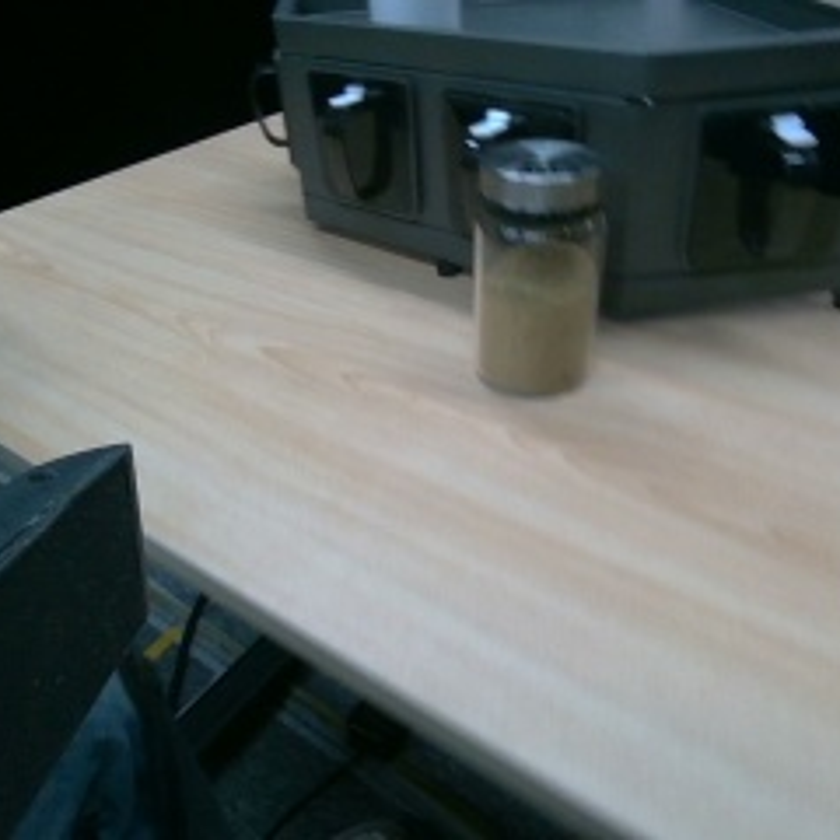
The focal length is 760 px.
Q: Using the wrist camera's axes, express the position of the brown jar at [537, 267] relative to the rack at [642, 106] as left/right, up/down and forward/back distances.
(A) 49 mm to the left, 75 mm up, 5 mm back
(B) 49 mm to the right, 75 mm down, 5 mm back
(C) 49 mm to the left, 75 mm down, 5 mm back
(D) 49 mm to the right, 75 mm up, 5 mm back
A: C
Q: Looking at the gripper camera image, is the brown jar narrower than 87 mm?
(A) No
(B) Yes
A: B
